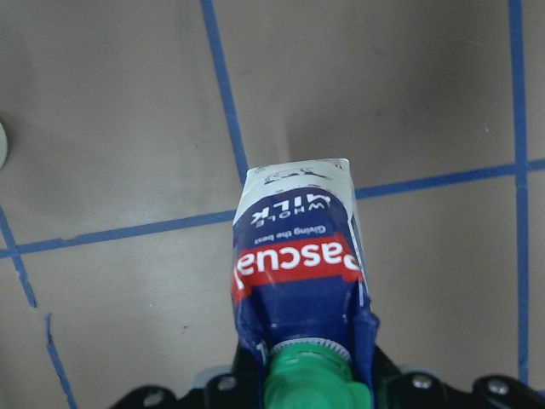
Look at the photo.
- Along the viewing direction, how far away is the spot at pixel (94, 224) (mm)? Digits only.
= 376
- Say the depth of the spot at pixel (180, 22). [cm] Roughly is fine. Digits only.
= 32
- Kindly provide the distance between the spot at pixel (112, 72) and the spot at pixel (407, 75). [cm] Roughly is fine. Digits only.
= 25
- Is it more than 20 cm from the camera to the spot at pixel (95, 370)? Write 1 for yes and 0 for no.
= 1
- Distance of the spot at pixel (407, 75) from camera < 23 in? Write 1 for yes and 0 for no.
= 1
